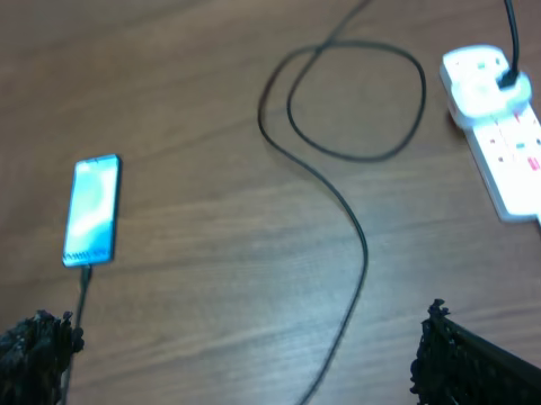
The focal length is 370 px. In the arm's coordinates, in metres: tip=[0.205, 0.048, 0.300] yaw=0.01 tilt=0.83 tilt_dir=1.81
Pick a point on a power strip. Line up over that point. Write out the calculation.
Power strip: pixel (524, 174)
Going straight down, the gripper lands at: (322, 343)
Gap right in the image ≈ 0.210 m
Gap up in the image ≈ 0.156 m
Image right, in the arm's axes = (cos(yaw), sin(yaw)) = (cos(0.01), sin(0.01)) = (1.000, 0.010)
Image up, in the arm's axes = (-sin(yaw), cos(yaw)) = (-0.010, 1.000)
Move = gap right * image right + gap up * image up = 0.210 * (1.000, 0.010) + 0.156 * (-0.010, 1.000) = (0.208, 0.158) m
Goal = tip + move = (0.205, 0.048) + (0.208, 0.158) = (0.413, 0.206) m
Length of the move = sqrt(0.208^2 + 0.158^2) = 0.261 m
Lined up before the move (within 0.02 m)? 0.261 >= 0.02, so no
